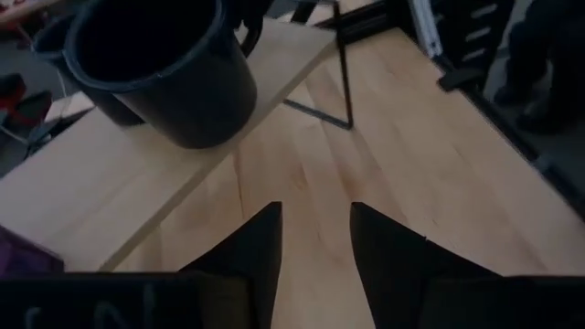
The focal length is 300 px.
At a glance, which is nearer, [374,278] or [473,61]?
[374,278]

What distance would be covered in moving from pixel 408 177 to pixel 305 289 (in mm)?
175

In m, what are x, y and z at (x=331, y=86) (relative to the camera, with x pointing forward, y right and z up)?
(0.483, 0.060, 0.132)

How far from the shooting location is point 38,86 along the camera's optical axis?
8.408ft

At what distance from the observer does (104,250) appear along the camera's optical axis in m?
0.218

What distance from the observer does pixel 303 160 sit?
408mm

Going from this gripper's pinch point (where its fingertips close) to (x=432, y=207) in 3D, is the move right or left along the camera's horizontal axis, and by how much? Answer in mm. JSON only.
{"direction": "right", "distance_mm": 143}

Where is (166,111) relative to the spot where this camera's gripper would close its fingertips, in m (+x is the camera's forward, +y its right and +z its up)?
(0.072, -0.089, 0.054)

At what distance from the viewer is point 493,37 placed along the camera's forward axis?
22.73 inches

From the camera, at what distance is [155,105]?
0.575 ft

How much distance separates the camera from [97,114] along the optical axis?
33.6 centimetres

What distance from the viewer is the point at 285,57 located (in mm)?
305

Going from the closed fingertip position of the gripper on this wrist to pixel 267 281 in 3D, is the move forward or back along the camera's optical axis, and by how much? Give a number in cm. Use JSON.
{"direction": "back", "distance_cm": 3.3}

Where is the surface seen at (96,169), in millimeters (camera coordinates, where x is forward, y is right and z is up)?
(276, -187, -2)

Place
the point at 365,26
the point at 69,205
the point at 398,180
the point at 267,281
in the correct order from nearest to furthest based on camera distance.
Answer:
the point at 267,281, the point at 69,205, the point at 398,180, the point at 365,26

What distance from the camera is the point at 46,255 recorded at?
213mm

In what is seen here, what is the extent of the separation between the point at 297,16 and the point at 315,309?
1.407 feet

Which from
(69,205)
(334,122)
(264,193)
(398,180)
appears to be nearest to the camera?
(69,205)

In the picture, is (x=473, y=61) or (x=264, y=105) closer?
(x=264, y=105)

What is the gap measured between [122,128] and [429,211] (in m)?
0.340

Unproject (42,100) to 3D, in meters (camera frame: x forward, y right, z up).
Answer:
(2.413, -2.078, 0.547)

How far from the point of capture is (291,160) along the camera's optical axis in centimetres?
41.3

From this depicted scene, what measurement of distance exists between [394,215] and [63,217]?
31.9cm

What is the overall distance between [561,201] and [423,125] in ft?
0.540

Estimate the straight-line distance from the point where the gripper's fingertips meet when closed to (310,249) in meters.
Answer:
0.233

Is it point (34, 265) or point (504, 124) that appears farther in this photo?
point (504, 124)

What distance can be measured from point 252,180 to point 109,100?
19.6 cm
